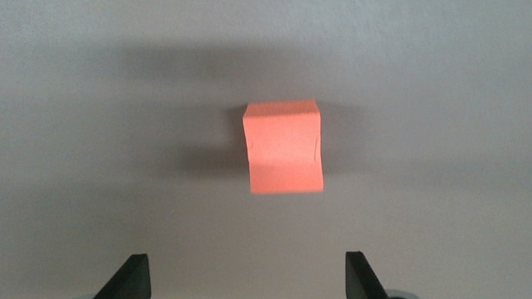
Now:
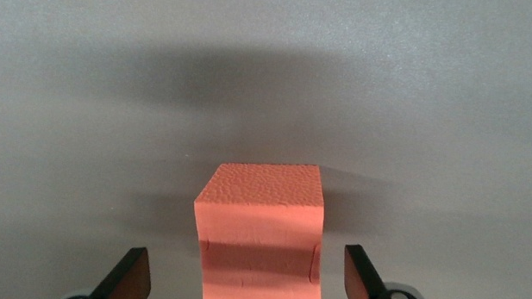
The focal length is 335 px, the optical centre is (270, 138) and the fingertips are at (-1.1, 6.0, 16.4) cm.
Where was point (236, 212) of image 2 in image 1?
[269, 123]
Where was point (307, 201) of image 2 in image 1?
[309, 111]
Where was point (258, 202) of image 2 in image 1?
[282, 117]
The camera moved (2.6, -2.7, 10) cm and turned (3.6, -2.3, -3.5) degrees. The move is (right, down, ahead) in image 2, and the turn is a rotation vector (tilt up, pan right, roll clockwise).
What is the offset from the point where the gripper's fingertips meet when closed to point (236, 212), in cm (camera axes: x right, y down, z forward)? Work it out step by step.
Match in image 1: (269, 123)
Lens distortion: small
Without the rotation = (269, 123) rotated by (-3.6, 2.3, 3.5) degrees = (283, 144)
Shift in y = 144 − 212 = -68 px
Pixels from centre = 144 − 138 = 6 px
Depth = (focal length × move down − pixels from centre × move ahead) / shift = (335 × (-2.7) − 6 × 10) / (-68) = (-904.5 − 60) / (-68) = -964.5 / (-68) = 14.2 cm
Right of the camera = (x − centre x) × depth / focal length = (236 − 270) × 14.2 / 335 = -1.4 cm
Down from the camera = (y − centre y) × depth / focal length = (212 − 138) × 14.2 / 335 = 3.1 cm
Offset = (right, down, depth) − fingertips = (-1.4, 3.1, 14.2) − (-1.1, 6.0, 16.4) = (-0.3, -2.9, -2.2) cm
Between the fingers? no
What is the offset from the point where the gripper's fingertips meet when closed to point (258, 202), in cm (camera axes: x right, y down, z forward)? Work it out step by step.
Match in image 1: (282, 117)
Lens distortion: small
Without the rotation = (282, 117) rotated by (-3.6, 2.3, 3.5) degrees = (296, 139)
Shift in y = 139 − 202 = -63 px
Pixels from centre = 139 − 138 = 1 px
Depth = (focal length × move down − pixels from centre × move ahead) / shift = (335 × (-2.7) − 1 × 10) / (-63) = (-904.5 − 10) / (-63) = -914.5 / (-63) = 14.5 cm
Right of the camera = (x − centre x) × depth / focal length = (258 − 270) × 14.5 / 335 = -0.5 cm
Down from the camera = (y − centre y) × depth / focal length = (202 − 138) × 14.5 / 335 = 2.8 cm
Offset = (right, down, depth) − fingertips = (-0.5, 2.8, 14.5) − (-1.1, 6.0, 16.4) = (0.6, -3.2, -1.9) cm
Between the fingers? no
